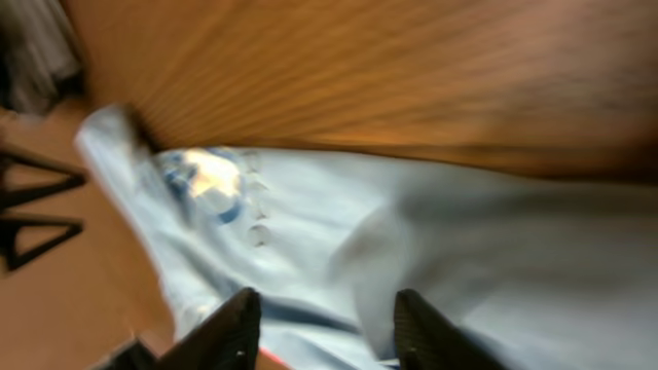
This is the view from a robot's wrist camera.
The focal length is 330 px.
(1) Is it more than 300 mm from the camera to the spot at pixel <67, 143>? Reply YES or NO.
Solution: YES
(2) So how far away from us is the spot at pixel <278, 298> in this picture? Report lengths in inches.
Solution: 9 in
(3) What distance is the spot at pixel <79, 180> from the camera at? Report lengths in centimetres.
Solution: 33 cm
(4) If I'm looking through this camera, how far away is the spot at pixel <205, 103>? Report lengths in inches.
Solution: 9 in
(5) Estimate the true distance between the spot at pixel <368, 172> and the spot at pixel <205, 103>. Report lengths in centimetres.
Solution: 15 cm
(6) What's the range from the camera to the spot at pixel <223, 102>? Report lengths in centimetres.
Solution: 22 cm
